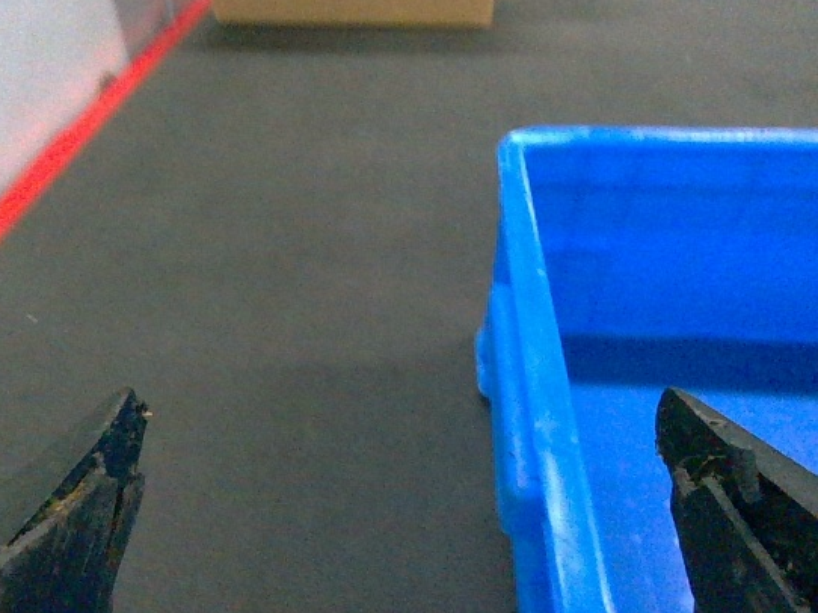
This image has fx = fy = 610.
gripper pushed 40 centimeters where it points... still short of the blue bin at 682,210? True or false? false
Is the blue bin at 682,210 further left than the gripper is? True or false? false
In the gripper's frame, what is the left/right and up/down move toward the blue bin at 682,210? right 18.8 centimeters, down 7.9 centimeters
